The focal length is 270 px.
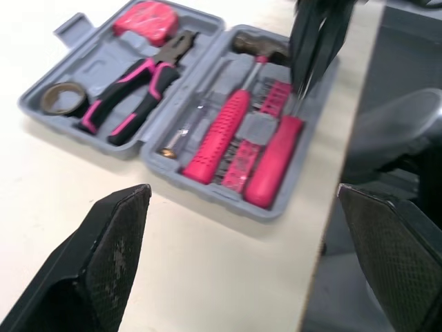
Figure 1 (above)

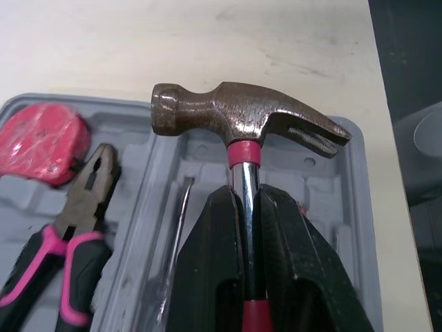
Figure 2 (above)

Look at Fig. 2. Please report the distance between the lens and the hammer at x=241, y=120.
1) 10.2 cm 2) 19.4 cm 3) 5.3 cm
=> 1
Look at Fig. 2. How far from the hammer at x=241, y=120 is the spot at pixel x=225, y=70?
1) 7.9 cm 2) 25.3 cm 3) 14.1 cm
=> 3
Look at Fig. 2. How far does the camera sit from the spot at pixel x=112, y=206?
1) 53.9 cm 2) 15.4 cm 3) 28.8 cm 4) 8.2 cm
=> 2
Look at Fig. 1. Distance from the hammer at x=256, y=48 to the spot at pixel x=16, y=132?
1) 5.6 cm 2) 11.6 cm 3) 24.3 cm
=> 3
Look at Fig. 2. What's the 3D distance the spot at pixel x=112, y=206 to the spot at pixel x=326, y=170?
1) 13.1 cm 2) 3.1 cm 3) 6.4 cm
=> 1
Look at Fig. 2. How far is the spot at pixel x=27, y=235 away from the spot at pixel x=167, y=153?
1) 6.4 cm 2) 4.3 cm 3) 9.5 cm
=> 3
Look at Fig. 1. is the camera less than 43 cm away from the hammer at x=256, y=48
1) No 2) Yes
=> 2
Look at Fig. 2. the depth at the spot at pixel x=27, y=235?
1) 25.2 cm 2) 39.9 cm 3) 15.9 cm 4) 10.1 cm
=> 3
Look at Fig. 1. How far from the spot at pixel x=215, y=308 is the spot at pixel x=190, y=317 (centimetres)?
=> 1.7 cm
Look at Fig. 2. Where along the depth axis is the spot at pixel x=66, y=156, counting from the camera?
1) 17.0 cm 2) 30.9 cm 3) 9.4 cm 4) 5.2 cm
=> 1
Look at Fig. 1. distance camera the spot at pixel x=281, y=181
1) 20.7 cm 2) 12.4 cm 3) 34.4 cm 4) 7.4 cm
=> 1
